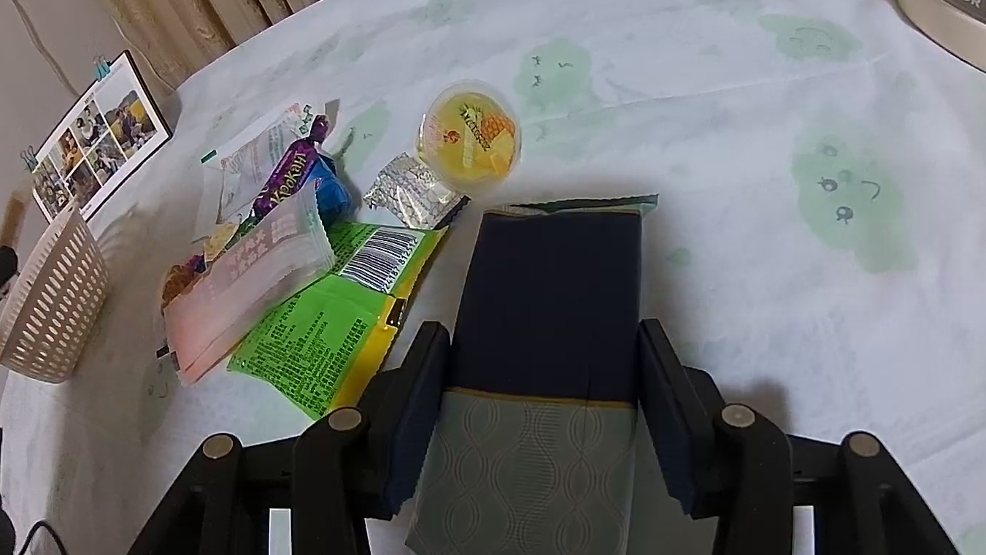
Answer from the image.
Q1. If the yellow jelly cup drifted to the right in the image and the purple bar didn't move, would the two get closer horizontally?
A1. No.

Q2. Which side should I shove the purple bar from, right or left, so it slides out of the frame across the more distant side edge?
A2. Left.

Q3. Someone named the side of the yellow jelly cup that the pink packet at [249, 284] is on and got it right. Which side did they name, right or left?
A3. Left.

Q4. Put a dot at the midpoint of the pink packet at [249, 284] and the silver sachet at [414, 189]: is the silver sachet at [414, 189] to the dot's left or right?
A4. Right.

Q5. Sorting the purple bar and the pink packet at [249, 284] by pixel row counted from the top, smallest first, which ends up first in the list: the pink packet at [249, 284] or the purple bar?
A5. The purple bar.

